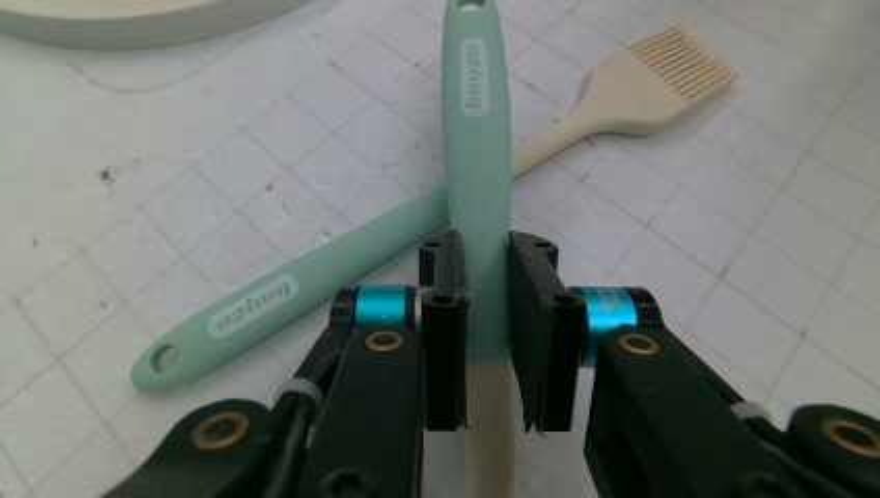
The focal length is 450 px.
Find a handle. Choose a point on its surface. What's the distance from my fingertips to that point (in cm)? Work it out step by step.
Where the fingertips would meet: at (478, 278), depth ≈ 11.4 cm
Handle: at (248, 316), depth ≈ 11.5 cm
Ahead = object depth − fingertip depth = 11.5 − 11.4 = 0.1 cm
Right of the fingertips ≈ -5.9 cm
Down from the fingertips ≈ 1.0 cm
Straight-line distance = √(ahead² + right² + down²) = √(0.1² + (-5.9)² + 1.0²) = 6.0 cm
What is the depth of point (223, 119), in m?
0.150
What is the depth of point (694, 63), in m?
0.151
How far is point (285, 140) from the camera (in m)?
0.146
